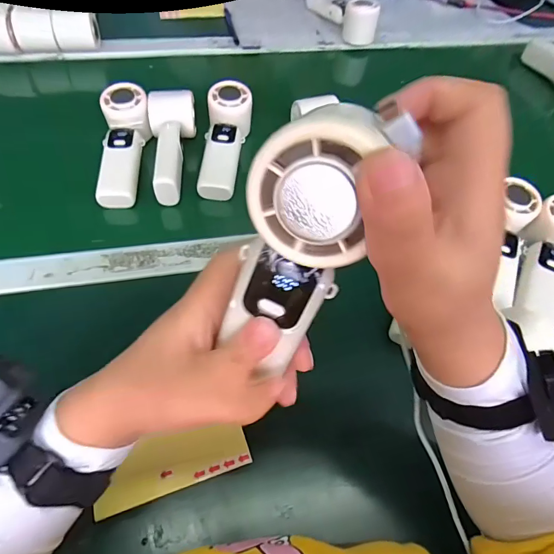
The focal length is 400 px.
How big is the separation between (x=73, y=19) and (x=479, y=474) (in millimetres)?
742

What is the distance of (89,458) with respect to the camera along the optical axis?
21.6 cm

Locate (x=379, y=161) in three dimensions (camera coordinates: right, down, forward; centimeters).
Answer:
(3.2, -3.6, 12.6)

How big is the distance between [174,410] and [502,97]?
0.191m

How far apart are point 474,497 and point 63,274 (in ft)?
1.311

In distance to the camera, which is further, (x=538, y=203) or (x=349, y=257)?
(x=538, y=203)

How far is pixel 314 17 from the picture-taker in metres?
0.737

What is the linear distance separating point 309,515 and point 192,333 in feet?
0.621

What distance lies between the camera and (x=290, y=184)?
0.149 meters

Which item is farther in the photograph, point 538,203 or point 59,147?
point 59,147

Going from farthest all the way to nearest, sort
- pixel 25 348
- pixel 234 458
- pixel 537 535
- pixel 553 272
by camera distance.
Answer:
1. pixel 25 348
2. pixel 553 272
3. pixel 234 458
4. pixel 537 535

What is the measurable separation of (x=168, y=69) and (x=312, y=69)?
0.325 meters

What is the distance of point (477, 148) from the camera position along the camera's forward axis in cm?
14.9

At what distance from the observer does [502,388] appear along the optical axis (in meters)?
0.201

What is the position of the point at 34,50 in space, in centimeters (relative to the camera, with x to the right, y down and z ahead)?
(-37.0, -34.5, 60.6)

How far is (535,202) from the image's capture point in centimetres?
43.3

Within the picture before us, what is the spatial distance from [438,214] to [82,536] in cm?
32.0

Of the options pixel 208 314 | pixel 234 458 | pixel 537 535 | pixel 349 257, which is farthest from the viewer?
pixel 234 458

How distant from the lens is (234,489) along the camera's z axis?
0.306 metres

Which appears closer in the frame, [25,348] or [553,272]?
[553,272]

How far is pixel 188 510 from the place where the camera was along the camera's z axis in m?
0.297

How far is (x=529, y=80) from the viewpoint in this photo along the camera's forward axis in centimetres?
73.9

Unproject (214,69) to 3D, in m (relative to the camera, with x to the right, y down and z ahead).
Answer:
(-0.139, -0.458, 0.887)
